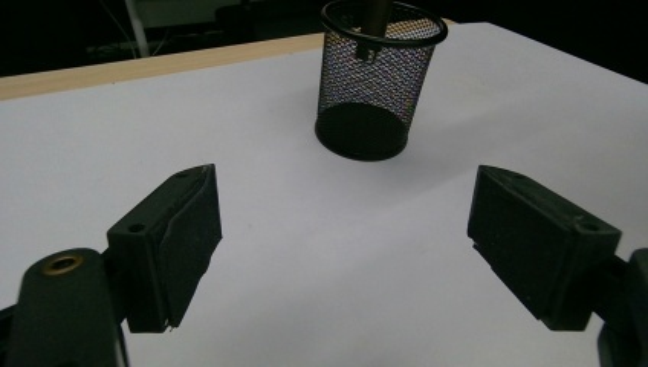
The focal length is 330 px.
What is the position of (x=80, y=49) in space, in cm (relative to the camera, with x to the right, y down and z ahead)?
(-98.2, -53.9, 132.9)

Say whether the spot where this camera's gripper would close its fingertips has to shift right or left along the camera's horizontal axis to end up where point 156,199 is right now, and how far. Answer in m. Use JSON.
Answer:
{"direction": "left", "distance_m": 0.050}

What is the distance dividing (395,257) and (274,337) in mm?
85

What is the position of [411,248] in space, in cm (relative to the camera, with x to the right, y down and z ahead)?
(5.7, 4.2, 20.9)

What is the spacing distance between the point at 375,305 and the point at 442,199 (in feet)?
0.340

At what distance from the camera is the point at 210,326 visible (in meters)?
0.163

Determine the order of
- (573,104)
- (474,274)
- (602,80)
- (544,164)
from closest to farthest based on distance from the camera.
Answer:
1. (474,274)
2. (544,164)
3. (573,104)
4. (602,80)

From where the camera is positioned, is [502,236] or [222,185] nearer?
[502,236]

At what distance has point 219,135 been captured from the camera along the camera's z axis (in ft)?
0.910

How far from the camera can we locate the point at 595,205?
0.255 m

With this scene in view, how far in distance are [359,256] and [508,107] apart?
26.8 centimetres

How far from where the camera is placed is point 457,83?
389 millimetres

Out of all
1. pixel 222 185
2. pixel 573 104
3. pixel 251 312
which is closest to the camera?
pixel 251 312

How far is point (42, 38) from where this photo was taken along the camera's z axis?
1312 millimetres

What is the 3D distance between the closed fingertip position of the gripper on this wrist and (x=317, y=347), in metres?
0.089

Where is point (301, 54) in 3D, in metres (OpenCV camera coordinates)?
(-0.026, -0.161, 0.413)

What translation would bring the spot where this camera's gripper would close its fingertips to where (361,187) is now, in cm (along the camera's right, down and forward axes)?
(1.8, -0.3, 13.4)

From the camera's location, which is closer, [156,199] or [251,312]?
[156,199]

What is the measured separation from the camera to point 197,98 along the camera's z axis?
0.318 meters

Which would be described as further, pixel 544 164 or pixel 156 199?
pixel 544 164

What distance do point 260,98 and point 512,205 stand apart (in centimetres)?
28.3

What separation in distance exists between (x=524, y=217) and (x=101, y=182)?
0.248 metres

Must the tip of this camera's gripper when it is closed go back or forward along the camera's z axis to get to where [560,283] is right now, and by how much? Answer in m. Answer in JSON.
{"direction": "back", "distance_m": 0.045}

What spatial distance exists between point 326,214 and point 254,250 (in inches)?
2.11

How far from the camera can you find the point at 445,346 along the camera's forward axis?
16.6 centimetres

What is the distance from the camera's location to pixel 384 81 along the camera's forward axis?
0.223 metres

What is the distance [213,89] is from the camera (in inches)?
13.05
